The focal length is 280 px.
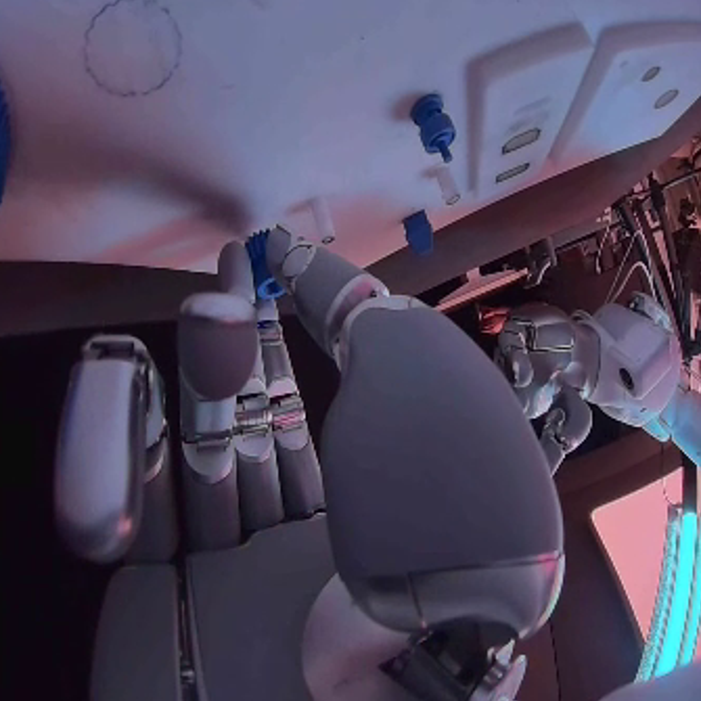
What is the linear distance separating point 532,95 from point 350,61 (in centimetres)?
8.5

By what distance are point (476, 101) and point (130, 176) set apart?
136 mm

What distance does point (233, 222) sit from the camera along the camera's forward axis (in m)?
0.128

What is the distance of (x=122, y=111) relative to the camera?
0.049m

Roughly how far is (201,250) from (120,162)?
0.076 m

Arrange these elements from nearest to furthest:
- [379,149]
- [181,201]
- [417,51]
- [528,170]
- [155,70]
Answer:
[155,70] < [417,51] < [181,201] < [379,149] < [528,170]

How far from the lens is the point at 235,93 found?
0.065 metres

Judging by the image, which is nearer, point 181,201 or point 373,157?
point 181,201

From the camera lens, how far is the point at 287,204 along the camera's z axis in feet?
0.440

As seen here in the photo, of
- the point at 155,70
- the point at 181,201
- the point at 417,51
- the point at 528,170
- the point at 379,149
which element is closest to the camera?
the point at 155,70

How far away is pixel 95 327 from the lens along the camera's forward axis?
16.6 cm

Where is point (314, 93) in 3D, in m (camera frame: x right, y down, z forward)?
(-0.010, -0.067, 0.077)

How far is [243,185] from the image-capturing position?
0.347 ft

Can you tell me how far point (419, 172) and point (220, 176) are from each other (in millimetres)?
111

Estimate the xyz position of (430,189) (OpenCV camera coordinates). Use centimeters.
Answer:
(5.4, -8.6, 17.5)

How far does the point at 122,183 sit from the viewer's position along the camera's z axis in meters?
0.070

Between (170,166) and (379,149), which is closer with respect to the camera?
(170,166)

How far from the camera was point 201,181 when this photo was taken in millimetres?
91

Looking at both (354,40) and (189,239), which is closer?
(354,40)

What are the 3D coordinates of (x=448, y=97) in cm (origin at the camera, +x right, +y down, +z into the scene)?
(4.2, -8.4, 9.6)

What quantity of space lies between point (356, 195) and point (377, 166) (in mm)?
24

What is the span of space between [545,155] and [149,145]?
220 mm

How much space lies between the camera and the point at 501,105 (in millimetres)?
95
